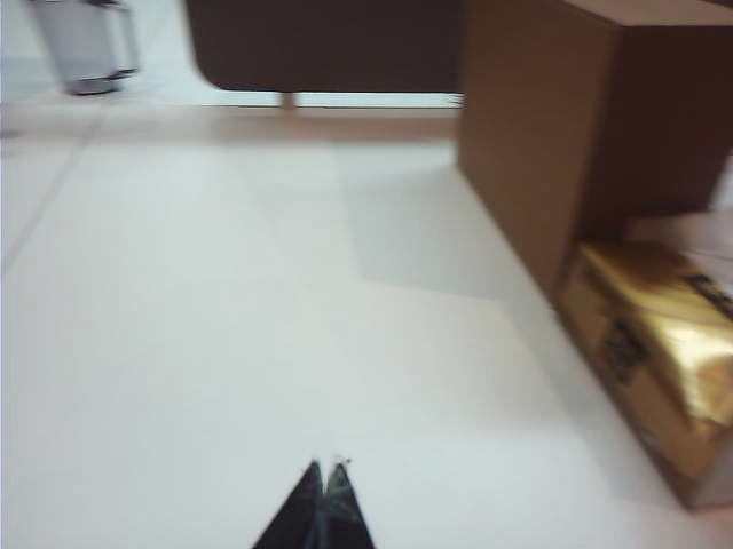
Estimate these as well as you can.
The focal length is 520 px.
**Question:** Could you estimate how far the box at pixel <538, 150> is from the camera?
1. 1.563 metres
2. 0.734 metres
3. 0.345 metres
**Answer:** 3. 0.345 metres

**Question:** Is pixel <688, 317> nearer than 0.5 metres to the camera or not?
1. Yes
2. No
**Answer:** 1. Yes

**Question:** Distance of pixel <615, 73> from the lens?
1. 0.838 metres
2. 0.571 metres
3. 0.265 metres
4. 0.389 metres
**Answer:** 3. 0.265 metres

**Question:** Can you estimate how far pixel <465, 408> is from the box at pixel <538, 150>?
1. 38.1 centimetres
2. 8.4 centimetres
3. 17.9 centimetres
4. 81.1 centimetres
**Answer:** 3. 17.9 centimetres

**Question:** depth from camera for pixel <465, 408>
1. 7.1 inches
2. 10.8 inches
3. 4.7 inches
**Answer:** 2. 10.8 inches

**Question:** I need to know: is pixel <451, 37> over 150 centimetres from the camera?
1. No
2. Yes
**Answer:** 1. No

